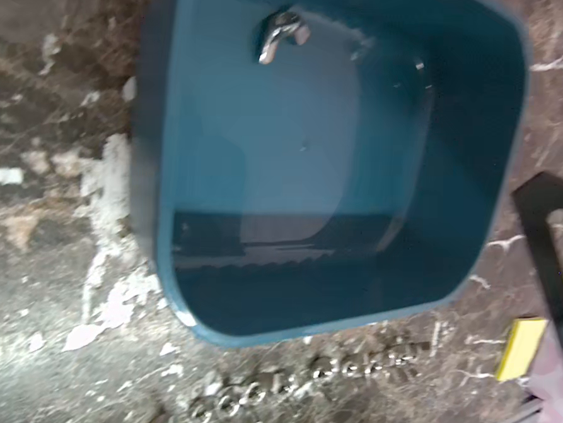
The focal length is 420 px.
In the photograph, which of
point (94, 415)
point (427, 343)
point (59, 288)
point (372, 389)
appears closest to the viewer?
point (59, 288)

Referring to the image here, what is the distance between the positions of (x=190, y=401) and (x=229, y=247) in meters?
0.098

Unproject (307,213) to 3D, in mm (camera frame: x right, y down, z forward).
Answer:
(15, 3, 278)

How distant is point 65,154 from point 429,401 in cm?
43.1

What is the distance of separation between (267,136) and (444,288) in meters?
0.154

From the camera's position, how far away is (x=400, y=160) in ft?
1.072

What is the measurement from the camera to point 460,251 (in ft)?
1.010

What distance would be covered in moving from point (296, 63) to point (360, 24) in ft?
0.161

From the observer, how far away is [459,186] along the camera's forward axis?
1.022 ft

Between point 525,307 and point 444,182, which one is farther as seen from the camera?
point 525,307

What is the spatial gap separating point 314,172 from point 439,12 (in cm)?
10.3

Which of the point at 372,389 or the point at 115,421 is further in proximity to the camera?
the point at 372,389

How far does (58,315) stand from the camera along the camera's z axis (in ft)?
0.627

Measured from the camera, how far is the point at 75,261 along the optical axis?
0.629ft

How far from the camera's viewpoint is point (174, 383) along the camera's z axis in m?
0.243

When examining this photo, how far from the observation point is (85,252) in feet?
0.637

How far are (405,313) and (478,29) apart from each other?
157mm

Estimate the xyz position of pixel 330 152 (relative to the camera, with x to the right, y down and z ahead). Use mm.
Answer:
(29, -34, 280)

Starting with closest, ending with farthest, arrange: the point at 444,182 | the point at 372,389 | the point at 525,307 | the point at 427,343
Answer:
the point at 444,182 < the point at 372,389 < the point at 427,343 < the point at 525,307

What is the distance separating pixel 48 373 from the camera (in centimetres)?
19.3

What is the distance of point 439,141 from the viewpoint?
323mm

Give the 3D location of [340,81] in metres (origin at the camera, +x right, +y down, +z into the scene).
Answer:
(0.034, -0.073, 0.273)
